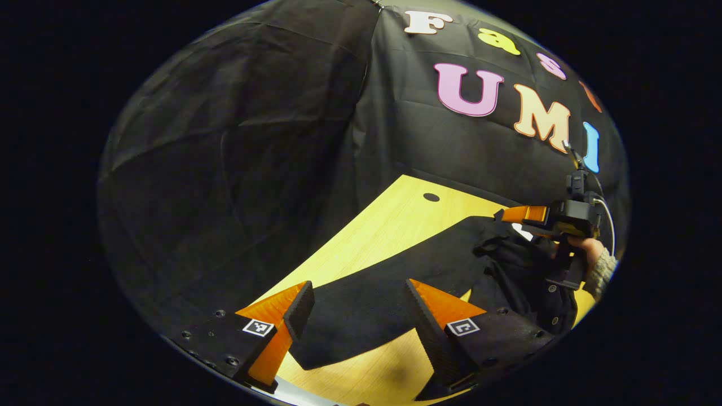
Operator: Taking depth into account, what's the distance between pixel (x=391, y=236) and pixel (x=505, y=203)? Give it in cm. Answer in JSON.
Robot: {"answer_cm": 68.5}
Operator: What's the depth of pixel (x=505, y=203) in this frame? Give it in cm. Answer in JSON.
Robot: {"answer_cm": 62.8}
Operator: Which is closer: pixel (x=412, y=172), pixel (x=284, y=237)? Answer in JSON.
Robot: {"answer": "pixel (x=284, y=237)"}
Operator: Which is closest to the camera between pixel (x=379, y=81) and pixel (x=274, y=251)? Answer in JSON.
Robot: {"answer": "pixel (x=274, y=251)"}
